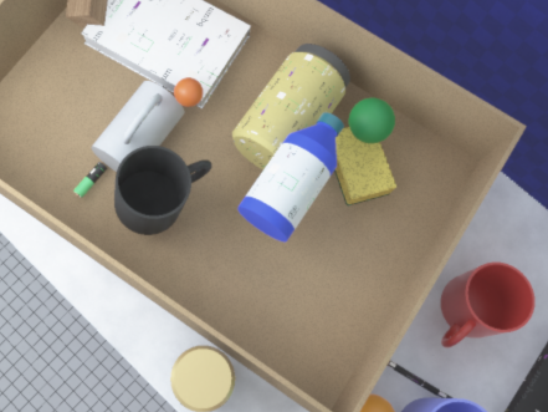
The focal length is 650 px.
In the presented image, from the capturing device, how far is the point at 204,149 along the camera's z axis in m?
0.85

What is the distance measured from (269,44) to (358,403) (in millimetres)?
493

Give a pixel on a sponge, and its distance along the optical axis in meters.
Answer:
(362,169), 0.830 meters

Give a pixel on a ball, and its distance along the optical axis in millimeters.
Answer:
(372, 121), 790 millimeters

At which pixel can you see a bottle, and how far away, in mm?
(293, 178), 714 mm

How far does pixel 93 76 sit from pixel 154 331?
1.152ft

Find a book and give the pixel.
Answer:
(167, 32)

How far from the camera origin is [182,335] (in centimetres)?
78.6

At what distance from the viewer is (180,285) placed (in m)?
0.80

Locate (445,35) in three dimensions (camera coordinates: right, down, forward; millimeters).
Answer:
(276, -275, 1065)

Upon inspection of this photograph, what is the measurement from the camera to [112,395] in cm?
140.9

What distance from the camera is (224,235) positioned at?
2.697 feet

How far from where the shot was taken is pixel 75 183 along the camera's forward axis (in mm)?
821

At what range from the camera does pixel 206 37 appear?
2.841ft

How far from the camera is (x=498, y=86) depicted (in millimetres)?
1069

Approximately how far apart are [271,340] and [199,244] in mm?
147

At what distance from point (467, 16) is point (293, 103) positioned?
37.9 cm

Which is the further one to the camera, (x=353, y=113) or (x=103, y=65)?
(x=103, y=65)

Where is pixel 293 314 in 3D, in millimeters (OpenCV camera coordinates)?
(24, 133, 804)
